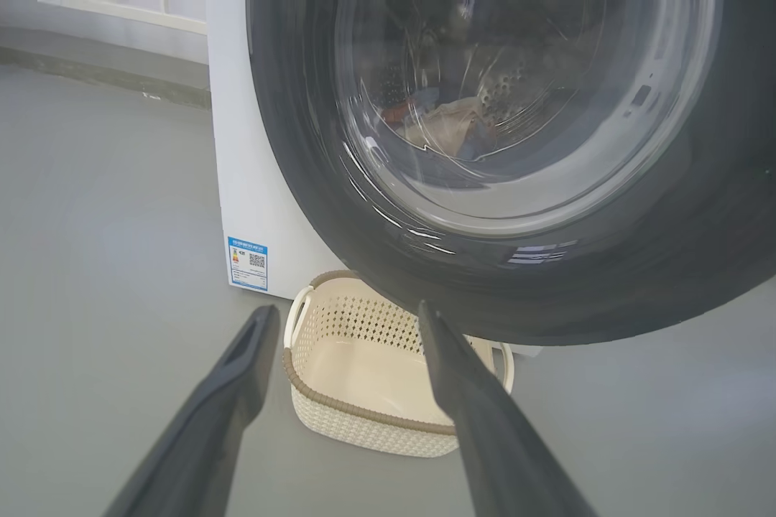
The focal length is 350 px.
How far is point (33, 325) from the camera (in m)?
0.505
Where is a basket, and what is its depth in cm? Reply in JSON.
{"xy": [354, 363], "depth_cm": 56.8}
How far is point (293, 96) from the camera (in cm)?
36.4
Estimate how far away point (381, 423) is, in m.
0.369
